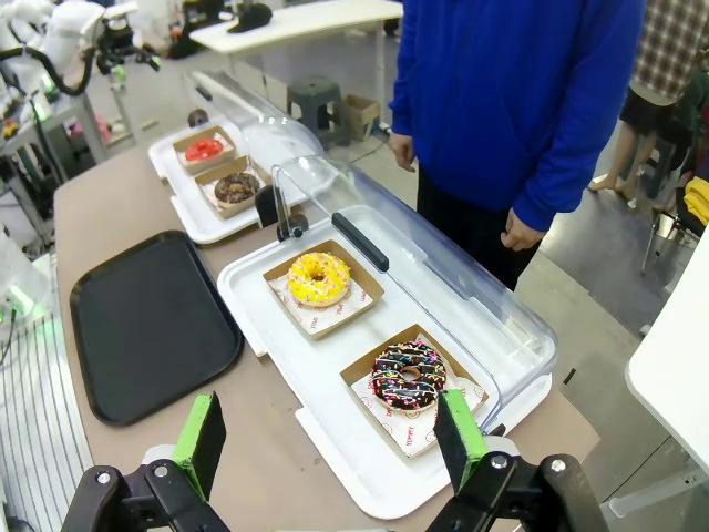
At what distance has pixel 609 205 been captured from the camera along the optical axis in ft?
6.901

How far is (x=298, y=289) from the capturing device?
0.581 meters

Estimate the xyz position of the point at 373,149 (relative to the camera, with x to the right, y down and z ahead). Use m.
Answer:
(0.126, -0.840, 2.605)

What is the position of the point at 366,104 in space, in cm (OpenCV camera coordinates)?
(7.9, -122.0, 271.7)

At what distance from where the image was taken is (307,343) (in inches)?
21.75

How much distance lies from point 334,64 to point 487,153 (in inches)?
115.63

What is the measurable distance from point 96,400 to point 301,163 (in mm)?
471

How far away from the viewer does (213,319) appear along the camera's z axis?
58.9 centimetres

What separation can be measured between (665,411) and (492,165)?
49.1 centimetres

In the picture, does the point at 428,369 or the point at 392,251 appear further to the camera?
the point at 428,369

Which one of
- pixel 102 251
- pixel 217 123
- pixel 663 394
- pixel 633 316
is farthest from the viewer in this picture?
pixel 633 316

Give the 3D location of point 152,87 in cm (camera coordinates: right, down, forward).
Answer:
(-201.1, -185.5, 332.1)

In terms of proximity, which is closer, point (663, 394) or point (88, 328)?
point (663, 394)

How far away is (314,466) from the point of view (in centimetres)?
44.1

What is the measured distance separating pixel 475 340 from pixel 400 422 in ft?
0.546

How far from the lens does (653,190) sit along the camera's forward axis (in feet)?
6.829

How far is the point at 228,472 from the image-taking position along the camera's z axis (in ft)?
1.425

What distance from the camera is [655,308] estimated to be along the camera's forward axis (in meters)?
1.572

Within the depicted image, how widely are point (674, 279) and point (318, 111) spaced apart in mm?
2428

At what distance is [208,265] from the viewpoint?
0.670 metres

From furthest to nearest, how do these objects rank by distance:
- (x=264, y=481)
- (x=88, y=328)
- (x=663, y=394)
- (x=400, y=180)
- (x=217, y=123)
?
(x=400, y=180) > (x=217, y=123) > (x=88, y=328) > (x=663, y=394) > (x=264, y=481)

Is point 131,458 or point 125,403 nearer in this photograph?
point 131,458
